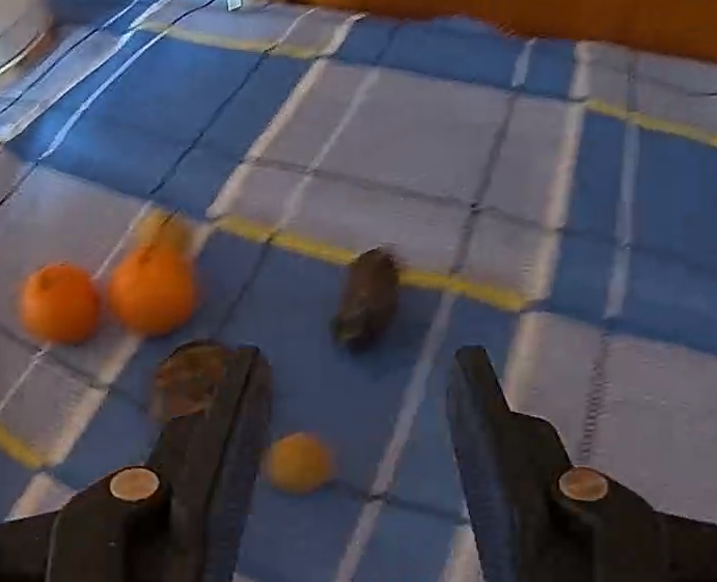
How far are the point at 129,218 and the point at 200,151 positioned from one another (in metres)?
0.061

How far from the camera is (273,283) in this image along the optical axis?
30.7cm

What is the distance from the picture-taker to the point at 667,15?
0.387 metres

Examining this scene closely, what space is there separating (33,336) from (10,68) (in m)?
0.260

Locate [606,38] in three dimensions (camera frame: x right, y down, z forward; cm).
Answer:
(18.6, -18.2, 42.0)

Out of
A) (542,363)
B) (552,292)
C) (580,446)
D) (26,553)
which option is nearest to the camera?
(26,553)

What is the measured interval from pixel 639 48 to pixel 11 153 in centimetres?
45.1

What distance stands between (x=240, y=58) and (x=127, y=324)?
0.226 meters

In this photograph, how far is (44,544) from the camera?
0.235 feet

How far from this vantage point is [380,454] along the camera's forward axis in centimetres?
25.3

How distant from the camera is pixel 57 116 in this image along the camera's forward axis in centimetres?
38.9

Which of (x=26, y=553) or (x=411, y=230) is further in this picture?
(x=411, y=230)

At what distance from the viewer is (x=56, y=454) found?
0.253 meters

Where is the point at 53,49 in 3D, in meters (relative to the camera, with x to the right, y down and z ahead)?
(-0.252, -0.190, 0.452)

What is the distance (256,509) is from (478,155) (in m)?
0.223

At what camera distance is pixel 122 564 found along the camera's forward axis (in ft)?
0.212

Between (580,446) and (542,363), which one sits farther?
(542,363)

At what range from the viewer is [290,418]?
265mm

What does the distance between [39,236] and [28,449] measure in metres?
0.131

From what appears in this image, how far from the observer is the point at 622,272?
295 mm

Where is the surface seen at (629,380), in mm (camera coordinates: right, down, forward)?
(118, 42, 262)

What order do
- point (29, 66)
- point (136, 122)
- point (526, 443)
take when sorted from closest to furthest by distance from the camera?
point (526, 443), point (136, 122), point (29, 66)

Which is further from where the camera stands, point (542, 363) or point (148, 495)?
point (542, 363)
